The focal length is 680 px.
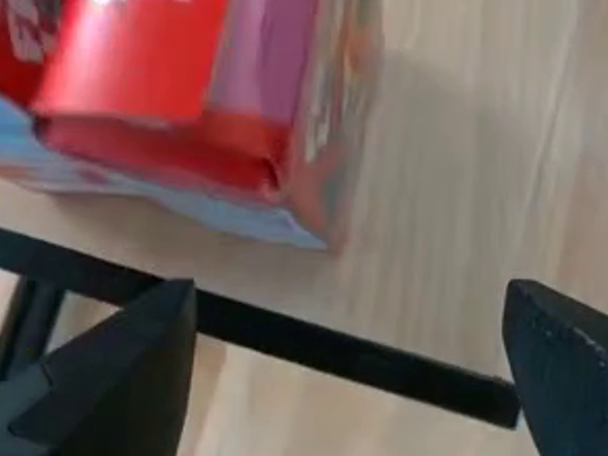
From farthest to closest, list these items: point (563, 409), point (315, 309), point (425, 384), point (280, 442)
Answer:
point (280, 442) > point (315, 309) > point (425, 384) > point (563, 409)

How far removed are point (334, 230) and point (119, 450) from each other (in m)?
0.126

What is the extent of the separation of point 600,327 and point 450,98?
141 millimetres

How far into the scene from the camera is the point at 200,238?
0.216 m

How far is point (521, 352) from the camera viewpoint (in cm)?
10.1

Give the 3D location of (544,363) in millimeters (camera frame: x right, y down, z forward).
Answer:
(33, 18, 93)

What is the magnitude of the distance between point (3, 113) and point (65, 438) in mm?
86

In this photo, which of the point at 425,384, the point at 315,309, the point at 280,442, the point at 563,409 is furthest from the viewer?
the point at 280,442

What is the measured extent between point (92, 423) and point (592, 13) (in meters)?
0.377

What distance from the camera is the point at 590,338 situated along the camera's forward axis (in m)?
0.083

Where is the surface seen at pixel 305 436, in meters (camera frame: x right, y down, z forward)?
(0.000, 0.106, 0.349)

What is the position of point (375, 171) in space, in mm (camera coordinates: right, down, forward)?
(23, -18, 216)

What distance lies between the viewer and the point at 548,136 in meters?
0.213

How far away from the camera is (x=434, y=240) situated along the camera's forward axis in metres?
0.211

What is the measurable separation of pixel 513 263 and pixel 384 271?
0.039 m

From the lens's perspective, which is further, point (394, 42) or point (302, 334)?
point (394, 42)

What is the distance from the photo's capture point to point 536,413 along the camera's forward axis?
97mm

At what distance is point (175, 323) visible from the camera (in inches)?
3.57

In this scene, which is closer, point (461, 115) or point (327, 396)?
point (461, 115)

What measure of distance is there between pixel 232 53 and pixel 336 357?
0.103 m

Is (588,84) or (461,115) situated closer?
(461,115)

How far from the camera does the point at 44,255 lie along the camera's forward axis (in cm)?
18.8

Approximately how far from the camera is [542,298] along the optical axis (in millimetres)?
99
